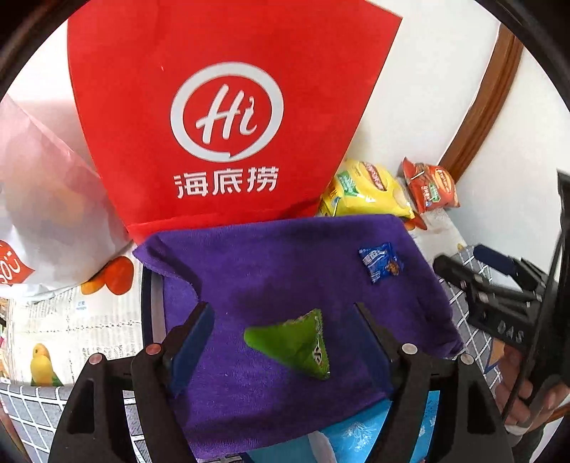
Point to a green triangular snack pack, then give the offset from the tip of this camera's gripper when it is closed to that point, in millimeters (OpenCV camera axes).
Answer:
[296, 343], offset (13, 43, 36)

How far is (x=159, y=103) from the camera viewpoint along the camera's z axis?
4.18 inches

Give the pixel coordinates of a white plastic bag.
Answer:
(46, 221)

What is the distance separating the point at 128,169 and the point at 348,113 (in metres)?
0.187

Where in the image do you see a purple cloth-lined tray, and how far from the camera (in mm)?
(270, 264), 246 mm

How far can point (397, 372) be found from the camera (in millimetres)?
62

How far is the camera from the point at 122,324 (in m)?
0.176

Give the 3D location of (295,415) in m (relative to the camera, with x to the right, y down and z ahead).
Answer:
(0.013, 0.151, 0.154)

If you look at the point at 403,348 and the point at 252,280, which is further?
the point at 252,280

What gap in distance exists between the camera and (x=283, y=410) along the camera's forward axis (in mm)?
159

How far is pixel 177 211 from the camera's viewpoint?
197 millimetres

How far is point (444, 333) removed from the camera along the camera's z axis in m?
0.203

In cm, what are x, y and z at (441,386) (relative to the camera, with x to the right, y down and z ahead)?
(6.2, 5.3, 5.4)

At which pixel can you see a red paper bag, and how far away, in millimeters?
(228, 118), 136 millimeters

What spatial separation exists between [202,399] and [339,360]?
0.138 m

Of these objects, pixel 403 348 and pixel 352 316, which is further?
pixel 352 316

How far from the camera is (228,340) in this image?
191 mm

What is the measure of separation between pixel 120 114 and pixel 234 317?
0.203m

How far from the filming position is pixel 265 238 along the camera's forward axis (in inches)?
9.64

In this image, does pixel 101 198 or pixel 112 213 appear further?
pixel 112 213

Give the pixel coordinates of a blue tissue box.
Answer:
(356, 435)

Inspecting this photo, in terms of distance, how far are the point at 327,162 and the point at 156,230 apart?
187mm
